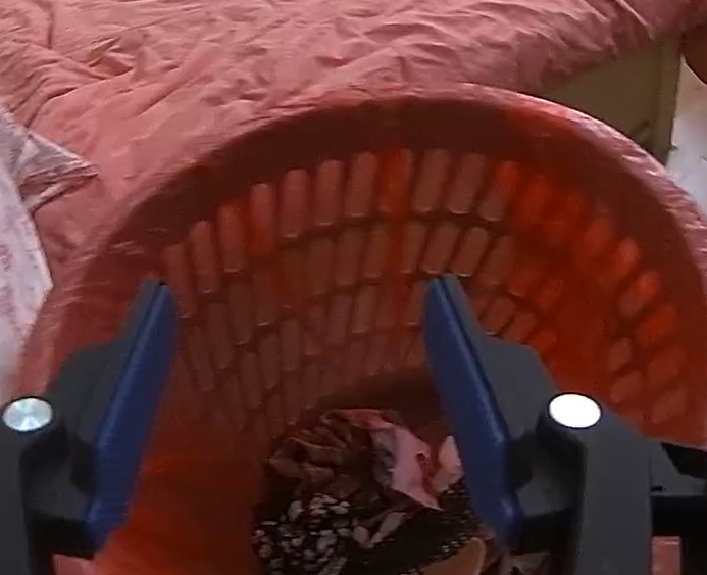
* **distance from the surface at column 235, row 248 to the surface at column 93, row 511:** 272 mm
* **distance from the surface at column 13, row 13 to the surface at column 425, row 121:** 1343 mm
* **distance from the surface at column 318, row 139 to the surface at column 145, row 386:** 237 mm
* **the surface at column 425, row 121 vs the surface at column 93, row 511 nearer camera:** the surface at column 93, row 511
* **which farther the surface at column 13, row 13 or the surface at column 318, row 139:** the surface at column 13, row 13
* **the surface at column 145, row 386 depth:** 95 mm
